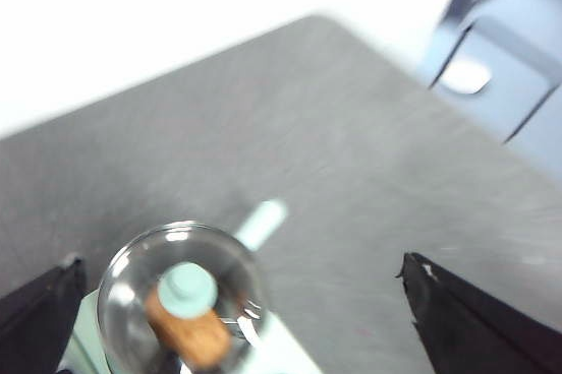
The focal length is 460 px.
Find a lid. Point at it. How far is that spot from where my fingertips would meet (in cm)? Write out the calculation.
Where the fingertips would meet: pixel (248, 269), depth ≈ 12.3 cm
Lid: pixel (181, 301), depth ≈ 39.4 cm
Forward = object depth - fingertip depth = 39.4 - 12.3 = 27.1 cm
Right of the fingertips ≈ -5.5 cm
Down from the fingertips ≈ 9.2 cm
Distance = √(forward² + right² + down²) = √(27.1² + (-5.5)² + 9.2²) = 29.1 cm
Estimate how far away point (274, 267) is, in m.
0.61
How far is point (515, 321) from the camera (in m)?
0.09
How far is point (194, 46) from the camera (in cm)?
83.7
